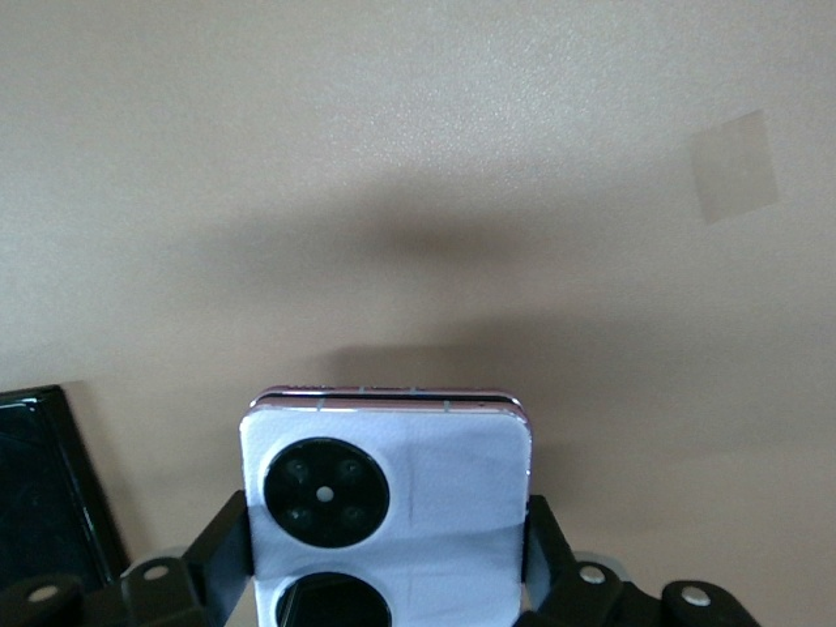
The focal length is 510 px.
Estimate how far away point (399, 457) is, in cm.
12.7
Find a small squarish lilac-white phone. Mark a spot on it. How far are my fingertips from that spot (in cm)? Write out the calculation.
Where the fingertips would meet: at (390, 510), depth ≈ 16.4 cm
Small squarish lilac-white phone: at (389, 490), depth ≈ 12.9 cm
Forward = object depth - fingertip depth = 12.9 - 16.4 = -3.5 cm
Right of the fingertips ≈ 0.2 cm
Down from the fingertips ≈ -1.9 cm
Straight-line distance = √(forward² + right² + down²) = √((-3.5)² + 0.2² + (-1.9)²) = 4.0 cm
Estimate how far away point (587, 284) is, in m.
0.173
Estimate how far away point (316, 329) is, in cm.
18.4
